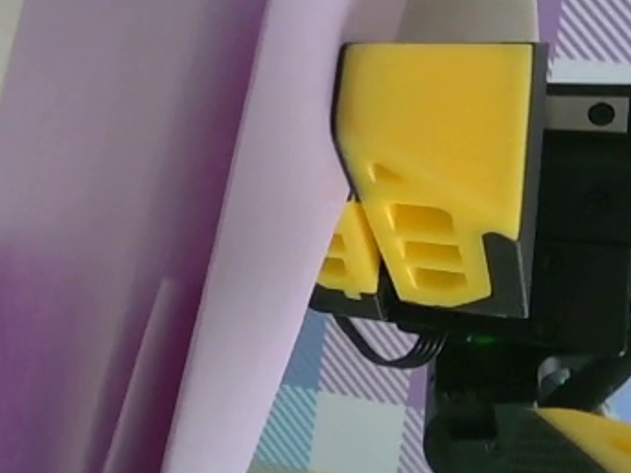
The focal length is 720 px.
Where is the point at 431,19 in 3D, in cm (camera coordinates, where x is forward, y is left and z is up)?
(18.1, -2.9, 5.4)

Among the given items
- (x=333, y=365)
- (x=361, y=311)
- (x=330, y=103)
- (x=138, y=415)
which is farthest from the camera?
(x=333, y=365)

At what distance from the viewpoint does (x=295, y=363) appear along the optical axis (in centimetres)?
72.7

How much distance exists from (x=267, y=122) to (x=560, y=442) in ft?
0.163

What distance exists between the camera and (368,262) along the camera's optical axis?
143 millimetres

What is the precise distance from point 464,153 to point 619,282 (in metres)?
0.077

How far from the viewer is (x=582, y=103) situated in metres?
0.185

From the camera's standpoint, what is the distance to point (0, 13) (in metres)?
0.358

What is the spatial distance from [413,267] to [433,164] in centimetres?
3.0

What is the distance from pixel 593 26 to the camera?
2.076 feet

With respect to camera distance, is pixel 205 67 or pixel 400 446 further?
pixel 400 446

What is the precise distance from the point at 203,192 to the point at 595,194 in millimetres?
117

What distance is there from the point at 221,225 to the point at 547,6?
0.616 m

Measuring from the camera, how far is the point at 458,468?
264mm

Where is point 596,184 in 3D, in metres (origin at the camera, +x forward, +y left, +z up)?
(0.177, -0.065, 0.012)

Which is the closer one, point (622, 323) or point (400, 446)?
point (622, 323)

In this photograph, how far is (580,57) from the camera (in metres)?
0.639

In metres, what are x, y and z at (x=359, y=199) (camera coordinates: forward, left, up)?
(0.125, -0.007, 0.006)

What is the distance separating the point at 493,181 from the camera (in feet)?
0.380

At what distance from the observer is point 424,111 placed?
11.2 cm

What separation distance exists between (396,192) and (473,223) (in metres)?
0.013

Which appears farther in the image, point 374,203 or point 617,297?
point 617,297

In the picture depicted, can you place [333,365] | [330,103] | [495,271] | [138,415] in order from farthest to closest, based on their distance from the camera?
[333,365], [495,271], [330,103], [138,415]
